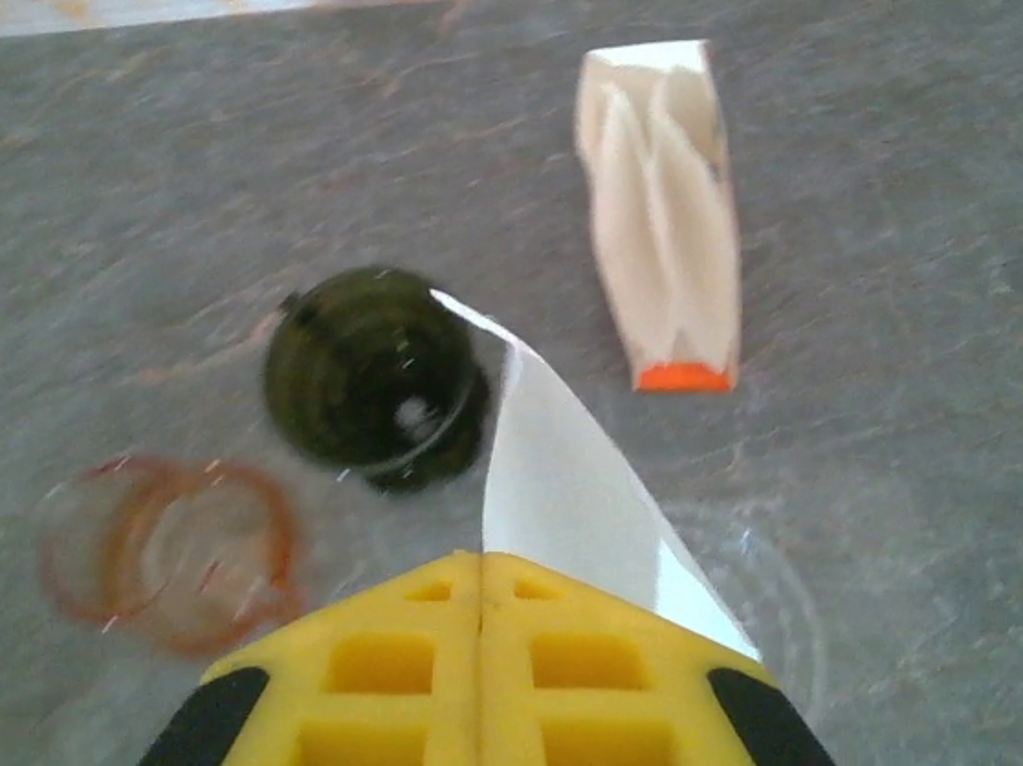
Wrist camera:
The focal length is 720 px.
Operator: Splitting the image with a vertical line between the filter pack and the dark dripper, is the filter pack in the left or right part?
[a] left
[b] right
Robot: b
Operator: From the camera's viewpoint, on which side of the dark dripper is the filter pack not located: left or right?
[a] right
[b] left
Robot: b
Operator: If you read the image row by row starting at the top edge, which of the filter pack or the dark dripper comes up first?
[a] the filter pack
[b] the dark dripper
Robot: a
